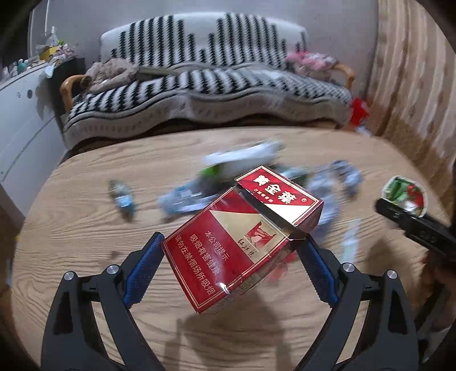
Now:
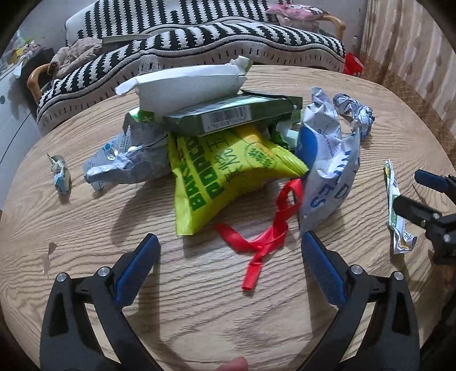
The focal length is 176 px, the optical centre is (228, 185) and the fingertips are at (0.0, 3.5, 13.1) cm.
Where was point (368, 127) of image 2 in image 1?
[356, 186]
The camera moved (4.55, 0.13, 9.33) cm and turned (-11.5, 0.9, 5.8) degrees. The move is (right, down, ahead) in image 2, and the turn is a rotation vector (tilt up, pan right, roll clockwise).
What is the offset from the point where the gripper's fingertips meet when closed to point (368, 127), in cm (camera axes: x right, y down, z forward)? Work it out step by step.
Match in image 1: (356, 186)
Lens distortion: too large to triangulate
Estimated depth ≈ 15.5 cm
Right of the camera ≈ 17.0 cm
Down from the camera ≈ -7.0 cm
Offset = (right, down, depth) - fingertips = (17.0, -7.0, 15.5) - (0.0, 3.5, 13.1) = (17.0, -10.5, 2.4) cm
Is that point where the fingertips would close? no
